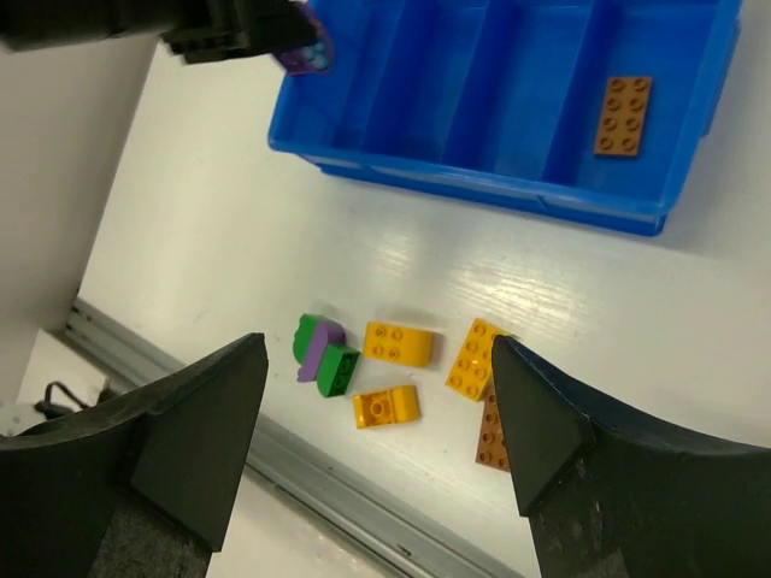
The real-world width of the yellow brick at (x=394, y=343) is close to 0.031 metres.
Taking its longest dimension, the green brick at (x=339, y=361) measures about 0.051 metres.
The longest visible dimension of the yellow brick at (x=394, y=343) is 0.059 metres.
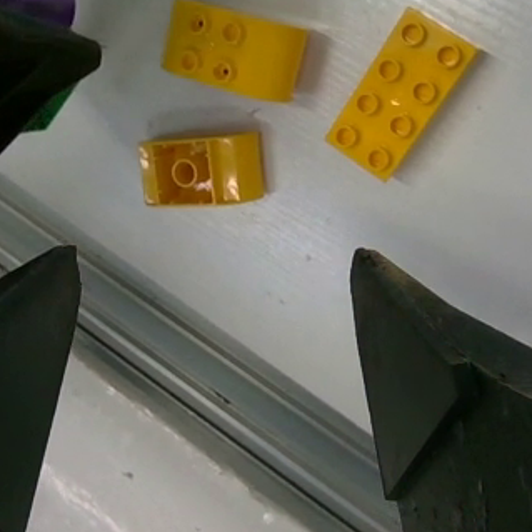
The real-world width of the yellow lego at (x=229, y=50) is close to 0.031 metres.
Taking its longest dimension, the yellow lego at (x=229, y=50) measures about 0.057 metres.
